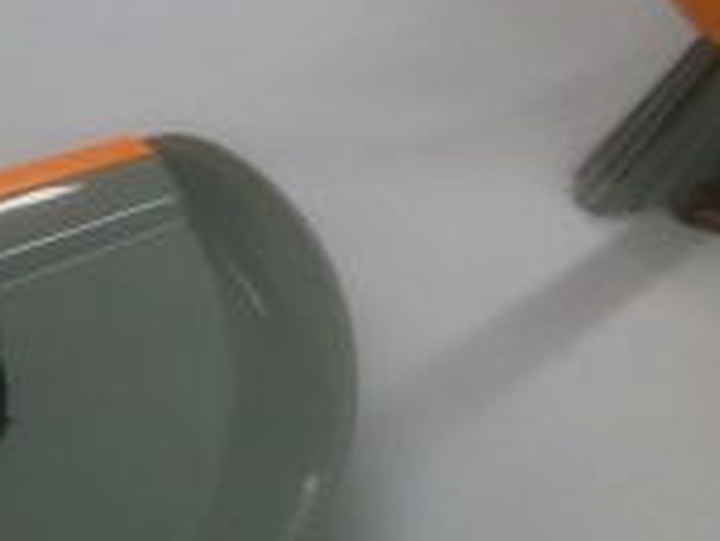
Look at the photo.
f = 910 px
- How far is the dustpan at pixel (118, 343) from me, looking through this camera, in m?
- 0.200 m
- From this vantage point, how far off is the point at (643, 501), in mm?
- 195 mm
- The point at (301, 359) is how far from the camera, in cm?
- 20.6 cm
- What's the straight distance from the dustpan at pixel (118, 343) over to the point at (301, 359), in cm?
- 4.1 cm
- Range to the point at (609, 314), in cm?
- 23.6 cm
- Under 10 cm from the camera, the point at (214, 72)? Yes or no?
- no
